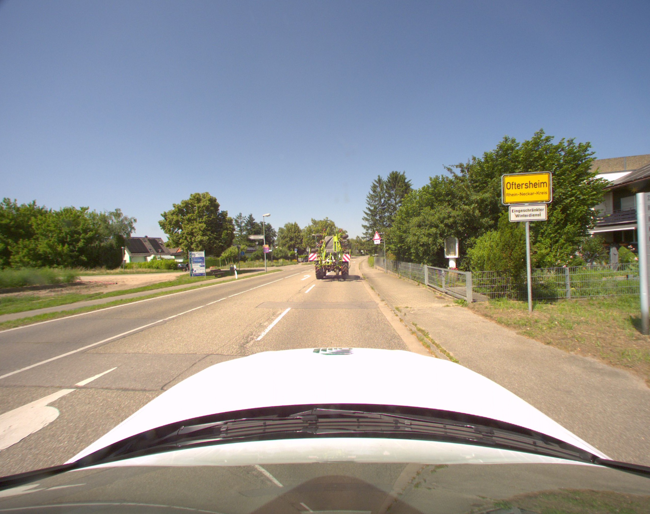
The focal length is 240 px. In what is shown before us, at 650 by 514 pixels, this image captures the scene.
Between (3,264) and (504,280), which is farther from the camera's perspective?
(3,264)

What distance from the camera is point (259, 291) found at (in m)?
11.5

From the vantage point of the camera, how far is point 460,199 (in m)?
11.4

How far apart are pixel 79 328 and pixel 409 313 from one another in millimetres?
7850

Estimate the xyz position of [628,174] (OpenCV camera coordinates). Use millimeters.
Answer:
(26980, -7244, 21938)

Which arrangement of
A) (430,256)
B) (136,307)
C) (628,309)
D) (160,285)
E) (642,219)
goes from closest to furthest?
(642,219) → (628,309) → (136,307) → (430,256) → (160,285)

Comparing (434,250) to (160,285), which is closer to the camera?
(434,250)

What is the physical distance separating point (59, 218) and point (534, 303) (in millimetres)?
61956

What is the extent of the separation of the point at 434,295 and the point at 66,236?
191 feet

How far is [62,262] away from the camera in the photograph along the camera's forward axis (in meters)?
40.4

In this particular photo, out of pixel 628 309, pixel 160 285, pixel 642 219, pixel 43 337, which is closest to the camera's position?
pixel 642 219

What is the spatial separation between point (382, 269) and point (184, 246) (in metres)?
20.9

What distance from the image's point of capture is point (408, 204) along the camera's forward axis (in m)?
13.7

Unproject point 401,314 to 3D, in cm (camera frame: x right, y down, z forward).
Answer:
(189, 151, 637)

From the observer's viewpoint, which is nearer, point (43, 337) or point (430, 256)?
point (43, 337)

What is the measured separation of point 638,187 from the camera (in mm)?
20102

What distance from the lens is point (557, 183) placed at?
10.2 m

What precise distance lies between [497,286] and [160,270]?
1820 inches

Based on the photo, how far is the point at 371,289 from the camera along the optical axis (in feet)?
37.4

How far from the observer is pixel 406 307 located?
7.12 m

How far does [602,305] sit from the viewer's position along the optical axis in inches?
222

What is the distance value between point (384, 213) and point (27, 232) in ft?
219

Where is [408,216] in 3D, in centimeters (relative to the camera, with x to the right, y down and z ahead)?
(413, -201, 1279)
